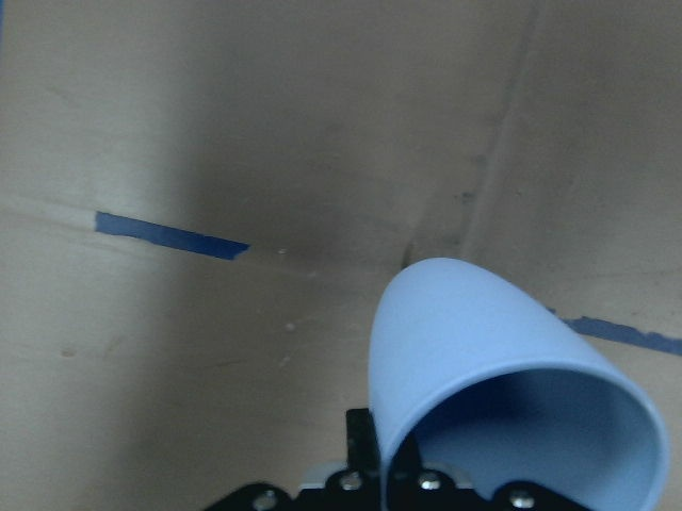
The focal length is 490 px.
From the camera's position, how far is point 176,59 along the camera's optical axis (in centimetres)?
22.1

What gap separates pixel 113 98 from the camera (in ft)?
0.734

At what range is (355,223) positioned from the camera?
0.245 m

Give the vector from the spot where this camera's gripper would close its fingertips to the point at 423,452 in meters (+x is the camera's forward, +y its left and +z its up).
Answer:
(0.014, -0.016, -0.012)

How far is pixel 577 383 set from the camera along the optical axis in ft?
0.560

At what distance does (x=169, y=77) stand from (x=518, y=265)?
0.193 m

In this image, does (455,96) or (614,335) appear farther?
(614,335)

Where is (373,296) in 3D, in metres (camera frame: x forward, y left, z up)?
(0.256, -0.014, -0.022)

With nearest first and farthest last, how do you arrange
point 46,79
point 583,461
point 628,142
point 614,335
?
point 583,461 → point 46,79 → point 628,142 → point 614,335

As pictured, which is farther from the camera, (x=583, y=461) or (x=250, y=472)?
(x=250, y=472)

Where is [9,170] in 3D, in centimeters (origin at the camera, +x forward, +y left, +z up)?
(22.9, 15.7, 3.9)

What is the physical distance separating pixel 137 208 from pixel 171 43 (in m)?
0.077

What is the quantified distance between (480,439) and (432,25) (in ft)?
0.587

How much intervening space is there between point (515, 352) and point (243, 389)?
0.561ft

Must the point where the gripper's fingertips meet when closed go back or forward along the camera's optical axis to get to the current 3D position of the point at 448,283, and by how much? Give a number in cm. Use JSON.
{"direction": "forward", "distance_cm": 2.0}

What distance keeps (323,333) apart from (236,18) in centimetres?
15.6

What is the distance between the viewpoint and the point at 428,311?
0.164 metres

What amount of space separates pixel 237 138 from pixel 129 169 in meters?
0.053

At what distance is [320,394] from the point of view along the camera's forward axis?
26.8 cm

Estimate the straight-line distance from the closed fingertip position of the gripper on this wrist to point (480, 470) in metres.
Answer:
0.043

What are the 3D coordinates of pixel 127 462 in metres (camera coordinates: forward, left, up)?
(0.271, 0.120, -0.115)

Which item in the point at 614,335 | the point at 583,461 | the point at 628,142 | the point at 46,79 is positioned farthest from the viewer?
the point at 614,335

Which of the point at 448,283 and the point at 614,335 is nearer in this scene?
the point at 448,283

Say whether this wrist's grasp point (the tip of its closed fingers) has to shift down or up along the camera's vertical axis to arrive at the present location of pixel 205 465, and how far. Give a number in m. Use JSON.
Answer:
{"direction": "down", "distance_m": 0.059}

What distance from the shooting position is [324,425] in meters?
0.273

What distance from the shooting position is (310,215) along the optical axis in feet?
0.797

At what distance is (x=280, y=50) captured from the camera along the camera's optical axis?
0.223m
